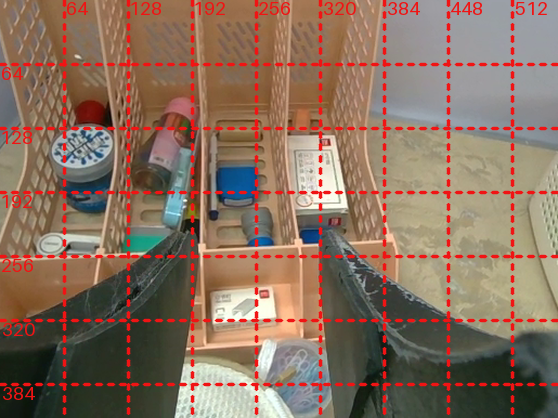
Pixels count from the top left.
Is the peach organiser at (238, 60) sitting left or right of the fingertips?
left
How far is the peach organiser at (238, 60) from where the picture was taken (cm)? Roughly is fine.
55 centimeters
